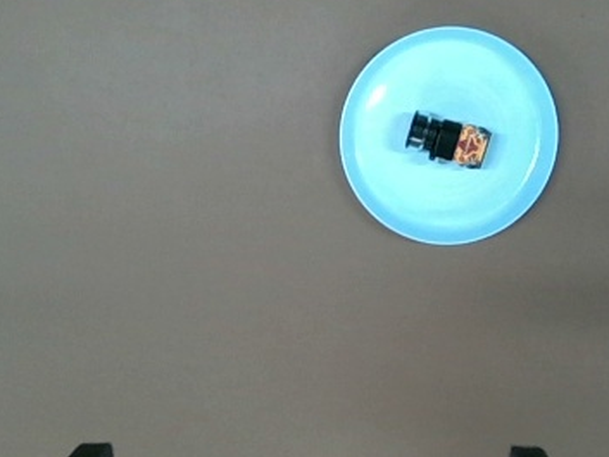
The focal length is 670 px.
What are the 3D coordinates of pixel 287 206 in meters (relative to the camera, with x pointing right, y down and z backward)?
(-0.015, -0.021, -0.622)

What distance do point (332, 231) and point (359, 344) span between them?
0.110m

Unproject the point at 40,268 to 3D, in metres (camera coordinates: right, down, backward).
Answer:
(-0.259, 0.039, -0.679)

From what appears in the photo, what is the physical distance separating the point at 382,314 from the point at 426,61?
233 millimetres

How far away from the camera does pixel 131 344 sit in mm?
674

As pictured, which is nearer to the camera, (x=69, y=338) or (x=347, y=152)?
(x=347, y=152)

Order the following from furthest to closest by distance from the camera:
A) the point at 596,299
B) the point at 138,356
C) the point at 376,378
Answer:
1. the point at 138,356
2. the point at 376,378
3. the point at 596,299

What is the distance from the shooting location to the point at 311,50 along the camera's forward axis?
595mm

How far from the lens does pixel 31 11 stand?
0.638 meters

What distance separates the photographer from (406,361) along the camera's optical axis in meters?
0.624

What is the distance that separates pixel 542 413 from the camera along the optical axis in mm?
607

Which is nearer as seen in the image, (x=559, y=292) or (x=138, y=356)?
(x=559, y=292)

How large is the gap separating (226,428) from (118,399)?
0.376 ft

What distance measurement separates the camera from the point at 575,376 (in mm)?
596

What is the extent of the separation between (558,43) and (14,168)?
0.518 meters

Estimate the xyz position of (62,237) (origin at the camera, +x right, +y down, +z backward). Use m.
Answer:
(-0.234, 0.008, -0.669)

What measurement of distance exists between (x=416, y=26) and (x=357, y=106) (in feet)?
0.280

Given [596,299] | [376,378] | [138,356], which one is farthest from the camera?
[138,356]

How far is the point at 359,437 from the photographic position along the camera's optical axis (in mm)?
645

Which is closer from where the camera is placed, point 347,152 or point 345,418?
point 347,152

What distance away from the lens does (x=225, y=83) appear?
61.5 cm

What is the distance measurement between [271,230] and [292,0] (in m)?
0.207

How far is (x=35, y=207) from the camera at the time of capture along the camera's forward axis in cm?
66.9
